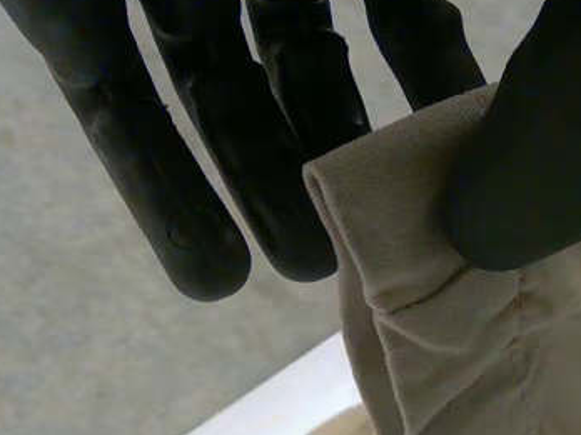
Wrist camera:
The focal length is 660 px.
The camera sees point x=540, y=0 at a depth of 101 cm.
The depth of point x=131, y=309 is 81 cm.
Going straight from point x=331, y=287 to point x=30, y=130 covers 40 cm.
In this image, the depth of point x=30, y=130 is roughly 79 cm.
